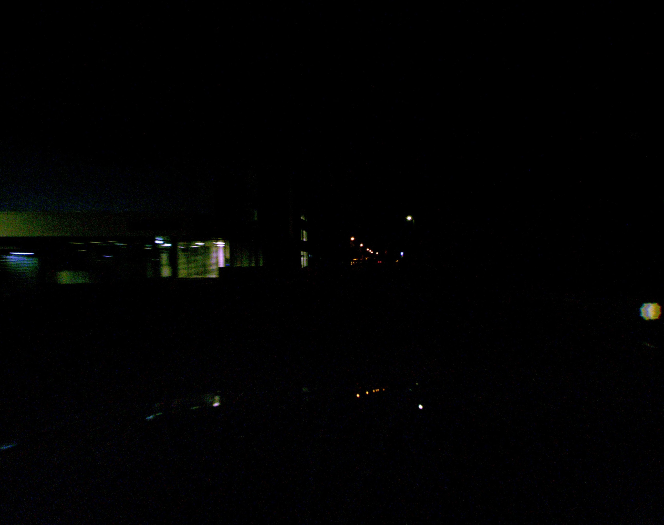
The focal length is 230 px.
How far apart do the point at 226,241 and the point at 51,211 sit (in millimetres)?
10541

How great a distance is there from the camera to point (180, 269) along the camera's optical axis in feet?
65.3

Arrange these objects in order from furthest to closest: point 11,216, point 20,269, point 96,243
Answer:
point 96,243, point 11,216, point 20,269

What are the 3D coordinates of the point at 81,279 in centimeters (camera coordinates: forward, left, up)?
(1689, 1825, -102)

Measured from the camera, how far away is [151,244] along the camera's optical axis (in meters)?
18.1

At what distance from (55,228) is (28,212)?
3475 mm

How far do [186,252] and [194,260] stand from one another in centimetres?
103

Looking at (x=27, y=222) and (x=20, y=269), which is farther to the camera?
(x=27, y=222)

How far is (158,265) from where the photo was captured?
18.7 m

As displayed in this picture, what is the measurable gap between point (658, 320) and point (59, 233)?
28.4 metres

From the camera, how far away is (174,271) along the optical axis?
20118 millimetres

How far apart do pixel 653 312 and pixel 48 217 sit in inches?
1169

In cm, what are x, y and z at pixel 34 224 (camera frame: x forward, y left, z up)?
(1516, 1940, 263)

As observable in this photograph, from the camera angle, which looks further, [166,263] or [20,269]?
[166,263]

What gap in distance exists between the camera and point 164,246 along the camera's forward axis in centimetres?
2198

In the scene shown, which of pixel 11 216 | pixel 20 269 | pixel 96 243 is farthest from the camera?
pixel 96 243

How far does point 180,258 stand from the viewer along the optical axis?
1985 cm

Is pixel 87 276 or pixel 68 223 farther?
pixel 87 276

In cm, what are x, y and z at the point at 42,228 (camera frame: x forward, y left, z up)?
(1522, 1900, 238)

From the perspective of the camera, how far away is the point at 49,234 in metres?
15.3

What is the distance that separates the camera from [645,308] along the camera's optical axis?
7383 millimetres

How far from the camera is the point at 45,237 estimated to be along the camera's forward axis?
50.1ft

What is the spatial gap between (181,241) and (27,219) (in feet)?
27.7
